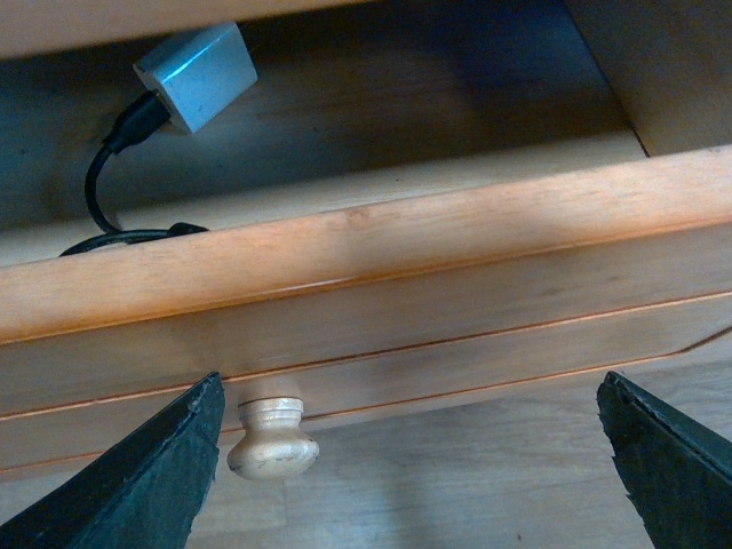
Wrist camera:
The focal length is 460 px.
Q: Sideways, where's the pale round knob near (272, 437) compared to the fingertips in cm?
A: 3.2 to the left
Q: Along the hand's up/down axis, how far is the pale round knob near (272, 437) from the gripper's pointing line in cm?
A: 2.3 down
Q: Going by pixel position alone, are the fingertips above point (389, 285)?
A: no
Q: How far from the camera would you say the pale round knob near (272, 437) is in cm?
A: 11.5
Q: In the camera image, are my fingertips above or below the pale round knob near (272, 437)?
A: above
